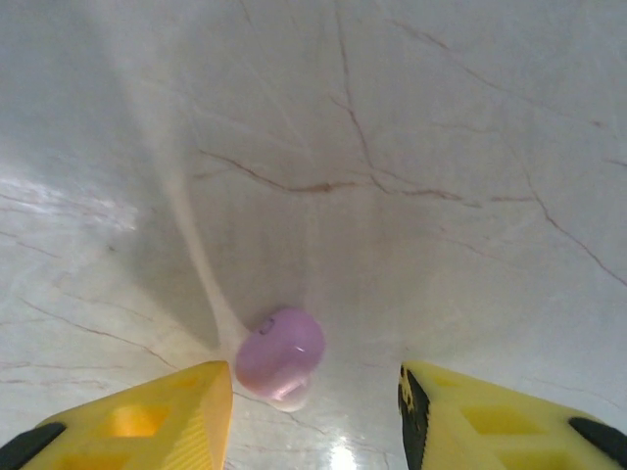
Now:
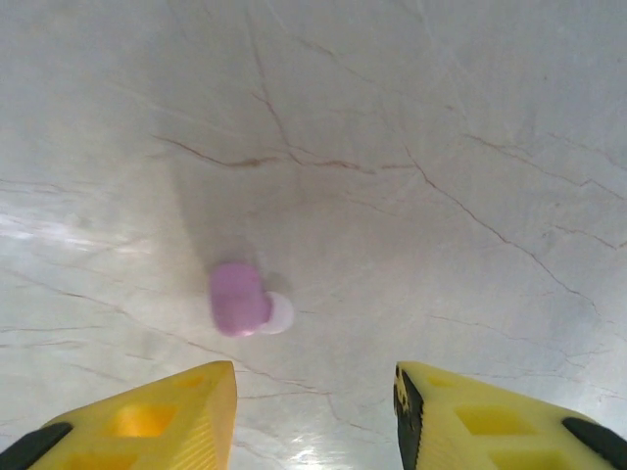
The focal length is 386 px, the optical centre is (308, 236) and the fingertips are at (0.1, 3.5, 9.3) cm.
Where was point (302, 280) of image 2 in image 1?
[371, 330]
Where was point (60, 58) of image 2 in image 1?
[85, 46]
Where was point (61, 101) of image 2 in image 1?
[84, 102]
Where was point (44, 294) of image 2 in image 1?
[64, 329]
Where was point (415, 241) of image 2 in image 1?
[520, 291]
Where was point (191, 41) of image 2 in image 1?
[256, 26]
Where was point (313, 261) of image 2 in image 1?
[386, 310]
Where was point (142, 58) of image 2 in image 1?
[190, 47]
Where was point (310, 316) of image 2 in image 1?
[374, 370]
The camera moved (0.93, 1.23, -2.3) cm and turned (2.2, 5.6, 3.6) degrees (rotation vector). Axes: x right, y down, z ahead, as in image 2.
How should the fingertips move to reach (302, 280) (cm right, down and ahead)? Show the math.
Same point in image 1: (371, 330)
Lens distortion: small
Corrected for the turn = (371, 330) rotated by (-2.2, -5.6, -3.6) degrees = (339, 342)
Disparity in y = 342 − 280 = 62 px
Pixels from centre = 342 − 236 = 106 px
Depth = (focal length × move down − pixels from centre × move ahead) ÷ disparity = (386 × 1.23 − 106 × (-2.3)) ÷ 62 = (474.78 − (-243.8)) ÷ 62 = 718.58 ÷ 62 = 11.6 cm
Right of the camera = (x − centre x) × depth ÷ focal length = (302 − 308) × 11.6 ÷ 386 = -0.2 cm
Down from the camera = (y − centre y) × depth ÷ focal length = (280 − 236) × 11.6 ÷ 386 = 1.3 cm
From the fingertips = (right, down, depth) − fingertips = (-0.2, 1.3, 11.6) − (0.1, 3.5, 9.3) = (-0.3, -2.2, 2.3) cm
Would closing now pinch that exact spot? no
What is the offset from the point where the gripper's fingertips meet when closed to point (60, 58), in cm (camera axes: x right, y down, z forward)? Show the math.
Same point in image 1: (85, 46)
Lens distortion: small
Corrected for the turn = (85, 46) rotated by (-2.2, -5.6, -3.6) degrees = (24, 68)
Disparity in x = 24 − 60 = -36 px
Pixels from centre = 24 − 308 = -284 px
Depth = (focal length × move right − pixels from centre × move ahead) ÷ disparity = (386 × 0.93 − (-284) × (-2.3)) ÷ (-36) = (358.98 − 653.2) ÷ (-36) = -294.22 ÷ (-36) = 8.2 cm
Right of the camera = (x − centre x) × depth ÷ focal length = (60 − 308) × 8.2 ÷ 386 = -5.3 cm
Down from the camera = (y − centre y) × depth ÷ focal length = (58 − 236) × 8.2 ÷ 386 = -3.8 cm
From the fingertips = (right, down, depth) − fingertips = (-5.3, -3.8, 8.2) − (0.1, 3.5, 9.3) = (-5.4, -7.3, -1.1) cm
Would closing now pinch that exact spot? no
